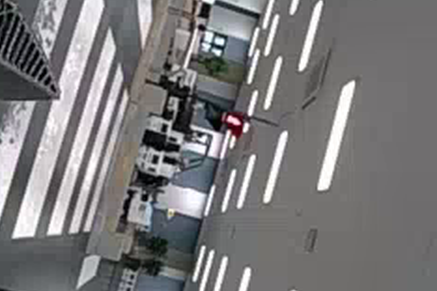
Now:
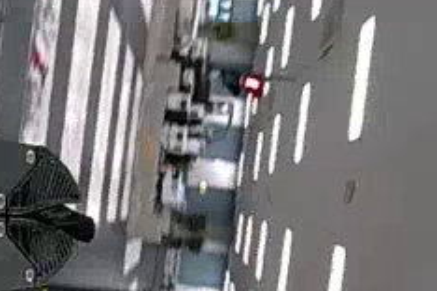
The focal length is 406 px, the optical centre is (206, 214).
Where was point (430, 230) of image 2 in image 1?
[381, 288]
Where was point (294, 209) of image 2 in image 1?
[256, 250]
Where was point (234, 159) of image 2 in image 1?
[205, 188]
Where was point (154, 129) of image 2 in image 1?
[131, 149]
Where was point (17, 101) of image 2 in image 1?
[1, 103]
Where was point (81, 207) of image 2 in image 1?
[46, 213]
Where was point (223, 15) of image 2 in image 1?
[215, 51]
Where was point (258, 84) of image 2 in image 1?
[239, 122]
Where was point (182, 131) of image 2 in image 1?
[158, 155]
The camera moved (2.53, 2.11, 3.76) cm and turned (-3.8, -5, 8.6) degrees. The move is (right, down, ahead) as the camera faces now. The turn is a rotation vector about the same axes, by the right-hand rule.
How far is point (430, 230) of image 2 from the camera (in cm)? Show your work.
Same point in image 1: (381, 288)
Lens distortion: small
Without the rotation = (381, 288) rotated by (3.8, 5, -8.6) degrees = (431, 233)
Parallax in y = 233 - 230 = 3 px, too small to triangulate
Estimated depth ≈ 272.4 cm
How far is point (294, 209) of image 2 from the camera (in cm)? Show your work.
Same point in image 1: (256, 250)
Lens distortion: small
Without the rotation = (256, 250) rotated by (3.8, 5, -8.6) degrees = (295, 213)
Parallax in y = 213 - 209 = 4 px, too small to triangulate
Estimated depth ≈ 646.6 cm
